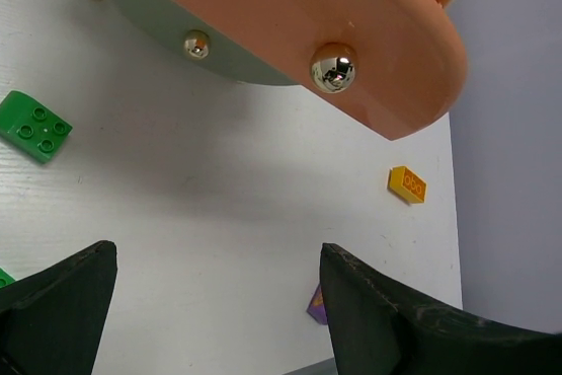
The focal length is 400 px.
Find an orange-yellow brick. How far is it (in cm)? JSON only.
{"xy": [407, 183], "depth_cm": 56.7}
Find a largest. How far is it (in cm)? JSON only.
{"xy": [332, 66], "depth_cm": 18.3}
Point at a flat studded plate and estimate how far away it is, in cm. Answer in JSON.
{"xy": [28, 127], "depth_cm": 27.7}
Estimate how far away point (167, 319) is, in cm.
35.3
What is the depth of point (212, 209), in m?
0.388
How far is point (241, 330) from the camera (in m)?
0.400
